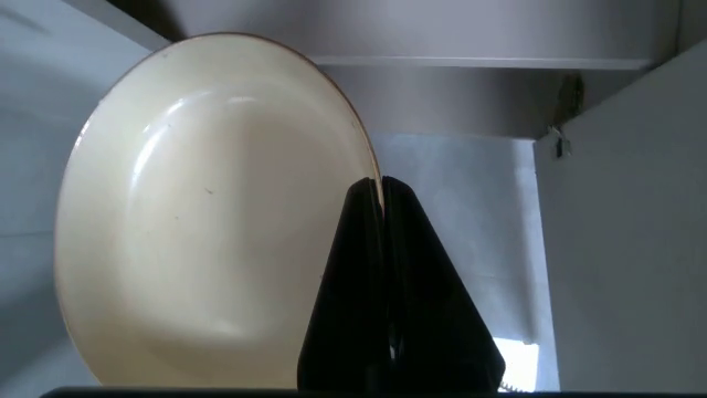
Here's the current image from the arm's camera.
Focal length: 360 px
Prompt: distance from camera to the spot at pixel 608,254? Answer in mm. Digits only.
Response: 344

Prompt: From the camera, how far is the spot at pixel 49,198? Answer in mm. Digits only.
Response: 634

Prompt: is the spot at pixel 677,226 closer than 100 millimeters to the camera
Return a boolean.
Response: False

